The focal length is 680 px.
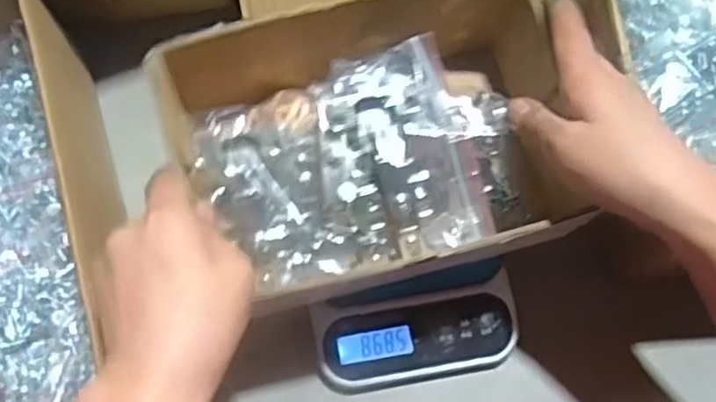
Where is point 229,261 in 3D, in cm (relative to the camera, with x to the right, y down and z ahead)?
(-6.4, 3.1, 34.1)

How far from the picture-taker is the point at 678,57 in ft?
1.399

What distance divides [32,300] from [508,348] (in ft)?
1.063

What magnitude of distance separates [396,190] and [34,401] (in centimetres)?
26.4

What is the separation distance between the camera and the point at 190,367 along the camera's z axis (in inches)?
12.47

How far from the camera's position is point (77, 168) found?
0.426 m

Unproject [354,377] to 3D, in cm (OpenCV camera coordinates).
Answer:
(-0.2, 12.8, 47.7)

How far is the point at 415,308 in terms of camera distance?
48.1 centimetres

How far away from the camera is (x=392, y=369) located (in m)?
0.479

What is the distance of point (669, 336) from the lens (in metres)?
0.482

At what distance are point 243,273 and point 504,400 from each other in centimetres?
23.4

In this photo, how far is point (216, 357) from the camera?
325 millimetres

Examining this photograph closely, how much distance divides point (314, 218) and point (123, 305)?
15.0cm

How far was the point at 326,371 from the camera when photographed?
0.476m

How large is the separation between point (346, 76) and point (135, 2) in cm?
20.9

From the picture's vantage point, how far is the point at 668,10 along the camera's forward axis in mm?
447

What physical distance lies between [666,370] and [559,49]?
250 mm

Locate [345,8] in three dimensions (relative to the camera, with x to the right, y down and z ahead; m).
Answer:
(-0.007, -0.121, 0.445)
